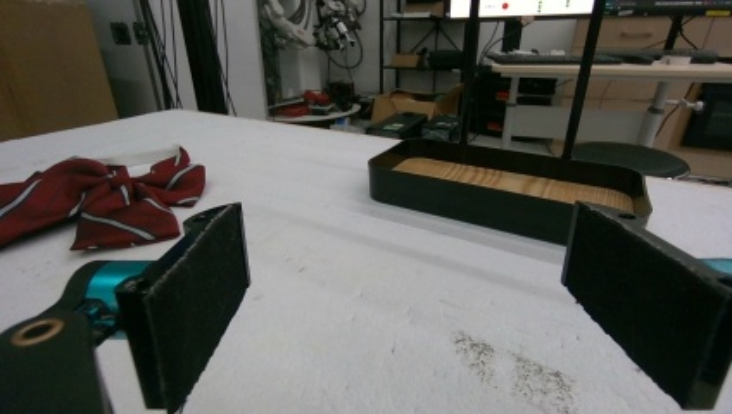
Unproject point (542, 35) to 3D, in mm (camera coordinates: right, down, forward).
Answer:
(1145, -1108, 2420)

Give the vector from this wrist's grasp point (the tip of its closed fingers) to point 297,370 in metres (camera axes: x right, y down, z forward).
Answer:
(-0.038, 0.064, 0.048)

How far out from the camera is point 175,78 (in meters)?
1.28

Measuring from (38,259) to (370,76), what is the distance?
10.770 ft

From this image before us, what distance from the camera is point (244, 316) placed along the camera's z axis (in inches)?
7.50

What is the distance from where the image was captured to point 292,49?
283.3 cm

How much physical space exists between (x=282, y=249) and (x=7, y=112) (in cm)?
183.4

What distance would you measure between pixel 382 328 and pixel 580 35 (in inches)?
95.31

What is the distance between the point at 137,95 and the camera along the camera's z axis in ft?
6.63

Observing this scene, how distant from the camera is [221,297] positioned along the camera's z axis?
8.1 centimetres

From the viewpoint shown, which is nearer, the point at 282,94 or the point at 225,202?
the point at 225,202

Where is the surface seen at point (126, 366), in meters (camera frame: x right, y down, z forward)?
(-0.105, 0.071, 0.163)

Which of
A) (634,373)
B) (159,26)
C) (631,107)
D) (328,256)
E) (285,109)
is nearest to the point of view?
(634,373)

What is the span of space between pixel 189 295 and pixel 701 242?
0.31 metres

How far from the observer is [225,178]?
36.3 centimetres

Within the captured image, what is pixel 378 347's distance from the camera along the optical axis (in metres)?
0.17

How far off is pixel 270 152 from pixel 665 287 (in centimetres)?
41.3

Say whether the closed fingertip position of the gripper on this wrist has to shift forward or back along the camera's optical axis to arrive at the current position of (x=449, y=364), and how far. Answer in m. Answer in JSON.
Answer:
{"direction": "forward", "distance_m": 0.049}

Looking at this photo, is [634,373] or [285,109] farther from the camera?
[285,109]

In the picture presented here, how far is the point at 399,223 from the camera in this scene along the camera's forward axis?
0.28 meters

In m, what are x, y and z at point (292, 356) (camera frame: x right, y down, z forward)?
(-0.033, 0.067, 0.168)

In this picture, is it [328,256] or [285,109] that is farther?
[285,109]

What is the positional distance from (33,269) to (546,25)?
284.6 centimetres

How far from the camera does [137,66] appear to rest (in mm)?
1946

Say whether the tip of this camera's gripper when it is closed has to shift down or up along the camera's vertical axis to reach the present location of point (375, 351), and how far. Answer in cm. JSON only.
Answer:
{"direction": "down", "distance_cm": 5.9}

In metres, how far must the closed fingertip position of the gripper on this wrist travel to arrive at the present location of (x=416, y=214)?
0.18

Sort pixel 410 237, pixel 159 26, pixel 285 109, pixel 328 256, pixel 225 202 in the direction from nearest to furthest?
pixel 328 256
pixel 410 237
pixel 225 202
pixel 159 26
pixel 285 109
